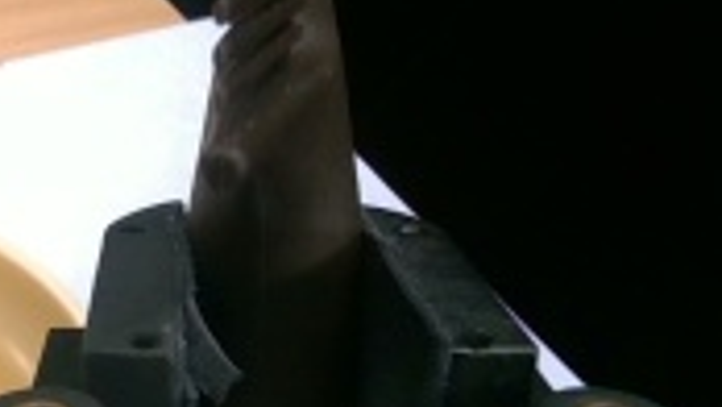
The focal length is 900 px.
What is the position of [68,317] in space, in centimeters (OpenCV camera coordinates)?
(-6.7, 2.6, 19.8)

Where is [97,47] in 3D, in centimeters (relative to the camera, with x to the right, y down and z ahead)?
(-13.8, -8.3, 46.4)

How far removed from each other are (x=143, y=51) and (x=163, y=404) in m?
0.438

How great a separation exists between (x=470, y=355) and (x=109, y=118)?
1.248 feet

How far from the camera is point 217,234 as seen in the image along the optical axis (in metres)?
0.095

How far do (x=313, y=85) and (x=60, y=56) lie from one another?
1.235 feet

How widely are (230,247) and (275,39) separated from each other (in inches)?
0.87

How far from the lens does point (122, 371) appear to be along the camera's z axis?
0.240ft

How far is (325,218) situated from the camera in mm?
96

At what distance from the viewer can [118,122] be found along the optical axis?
1.411ft

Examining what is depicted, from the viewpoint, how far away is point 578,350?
1231mm

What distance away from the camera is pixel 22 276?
19.9 centimetres

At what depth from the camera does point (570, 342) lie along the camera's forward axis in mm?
1235

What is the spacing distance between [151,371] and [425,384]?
2.4 centimetres

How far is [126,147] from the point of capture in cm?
42.1

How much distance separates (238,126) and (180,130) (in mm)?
376

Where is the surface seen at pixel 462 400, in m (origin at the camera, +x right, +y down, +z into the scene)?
(0.008, 0.017, 0.078)

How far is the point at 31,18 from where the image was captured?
1.559 feet
